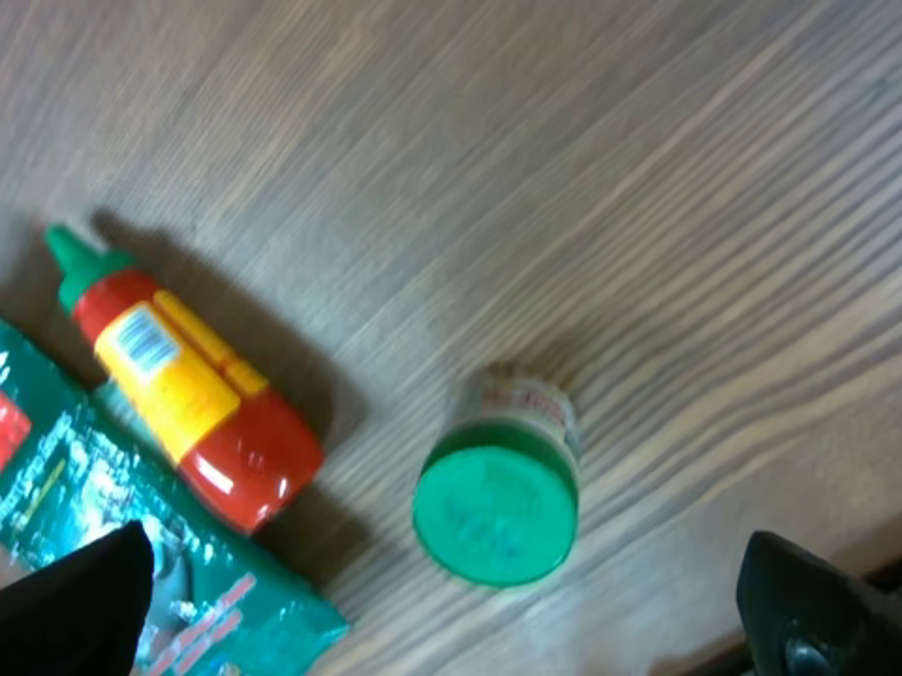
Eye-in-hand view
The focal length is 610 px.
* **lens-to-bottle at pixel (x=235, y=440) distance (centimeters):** 29
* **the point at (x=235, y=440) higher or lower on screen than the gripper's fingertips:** higher
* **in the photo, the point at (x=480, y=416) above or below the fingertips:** above
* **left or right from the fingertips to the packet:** left
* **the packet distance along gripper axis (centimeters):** 20
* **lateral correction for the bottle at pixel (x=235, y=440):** left
